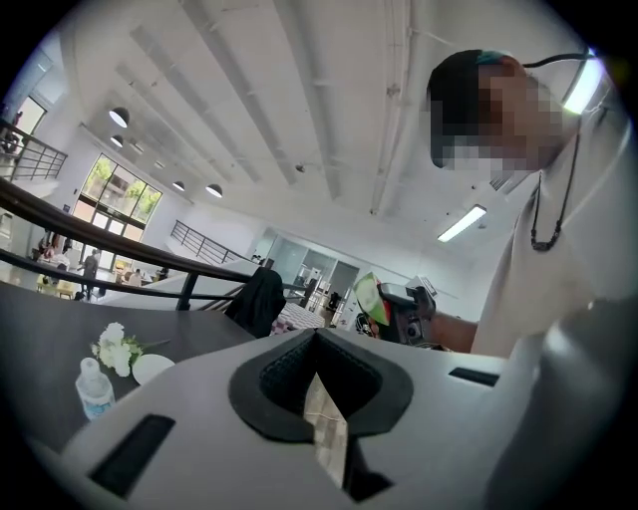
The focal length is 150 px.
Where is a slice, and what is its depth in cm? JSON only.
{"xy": [367, 297], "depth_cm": 23.9}
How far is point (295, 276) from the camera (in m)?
4.87
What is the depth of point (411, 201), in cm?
258.6
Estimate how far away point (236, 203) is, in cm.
455.8
